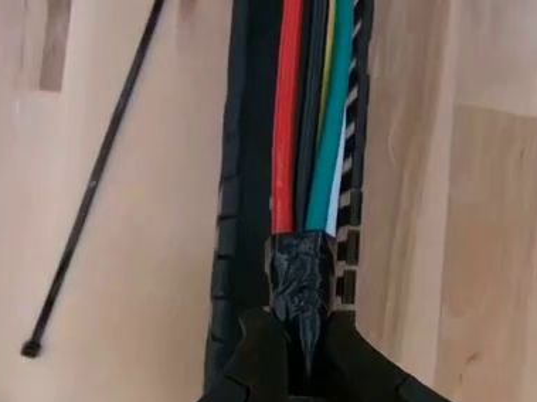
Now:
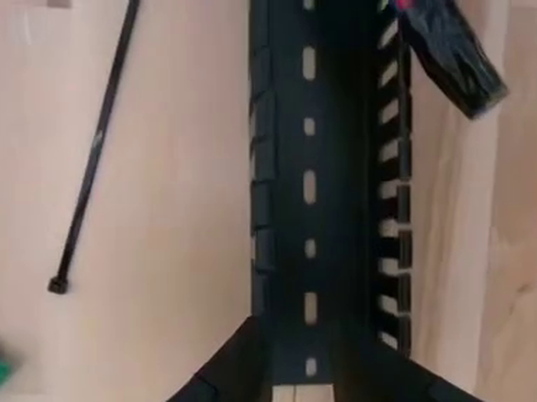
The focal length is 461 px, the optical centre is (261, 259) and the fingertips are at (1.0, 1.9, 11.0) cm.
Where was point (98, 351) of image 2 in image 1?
out of view
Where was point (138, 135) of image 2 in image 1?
[119, 209]
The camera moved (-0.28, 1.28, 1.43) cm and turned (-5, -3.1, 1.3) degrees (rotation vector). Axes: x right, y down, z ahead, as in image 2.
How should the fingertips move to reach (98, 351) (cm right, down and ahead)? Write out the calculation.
Match in image 1: out of view, so can't triangulate
Depth by eye ≈ 18.7 cm
Right of the camera = (x - centre x) × depth / focal length = (98 - 261) × 18.7 / 461 = -6.6 cm
Down from the camera = (y - centre y) × depth / focal length = (351 - 259) × 18.7 / 461 = 3.7 cm
From the fingertips = (right, down, depth) - fingertips = (-6.6, 3.7, 18.7) - (1.0, 1.9, 11.0) = (-7.6, 1.8, 7.7) cm
Between the fingers? no
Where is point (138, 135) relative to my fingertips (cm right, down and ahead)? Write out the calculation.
Match in image 1: (119, 209)
Lens distortion: small
Corrected for the turn = (119, 209) rotated by (5, 3.1, -1.3) degrees = (143, 172)
Parallax in y = 172 - 135 = 37 px
Pixels from centre = 172 - 259 = -87 px
Depth = (focal length × move down - pixels from centre × move ahead) / parallax = (461 × 1.28 - (-87) × 1.43) / 37 = (590.08 - (-124.41)) / 37 = 714.49 / 37 = 19.3 cm
Right of the camera = (x - centre x) × depth / focal length = (138 - 261) × 19.3 / 461 = -5.1 cm
Down from the camera = (y - centre y) × depth / focal length = (135 - 259) × 19.3 / 461 = -5.2 cm
From the fingertips = (right, down, depth) - fingertips = (-5.1, -5.2, 19.3) - (1.0, 1.9, 11.0) = (-6.1, -7.1, 8.3) cm
Between the fingers? no
